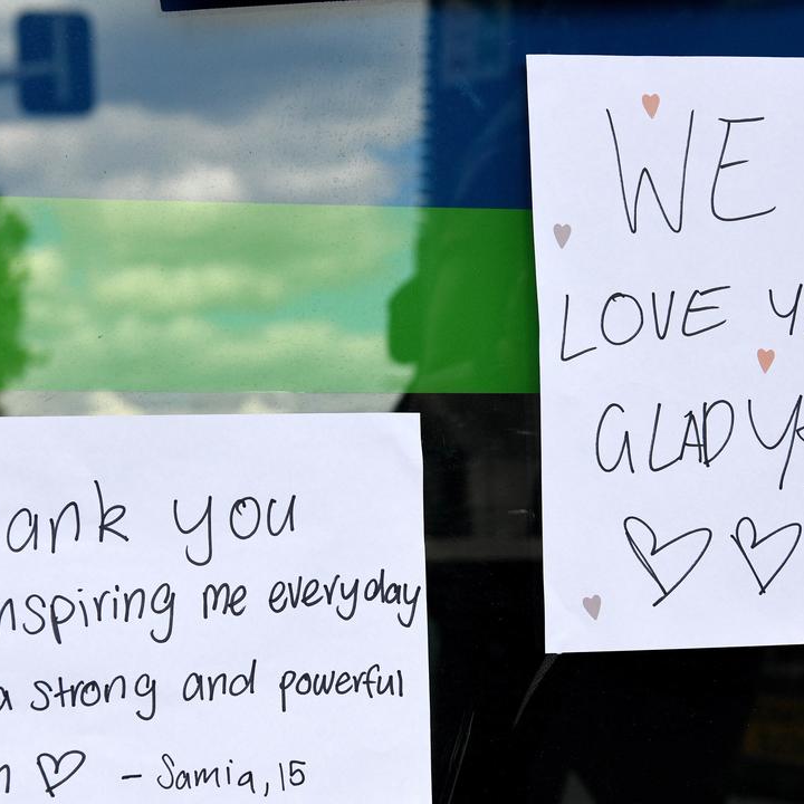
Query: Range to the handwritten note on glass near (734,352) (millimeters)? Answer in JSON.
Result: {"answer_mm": 869}
